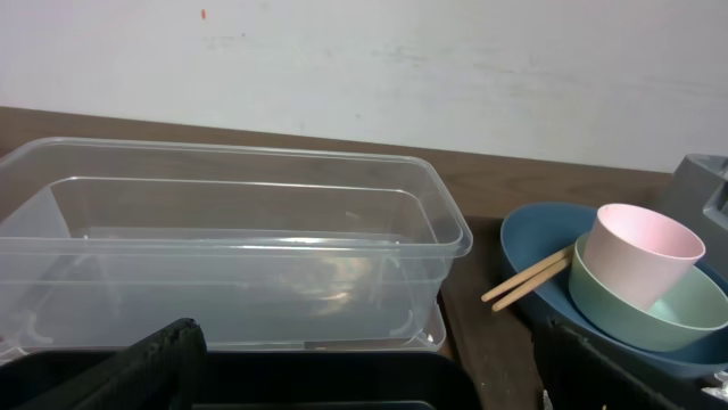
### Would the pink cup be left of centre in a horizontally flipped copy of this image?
Yes

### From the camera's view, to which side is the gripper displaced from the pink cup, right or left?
Left

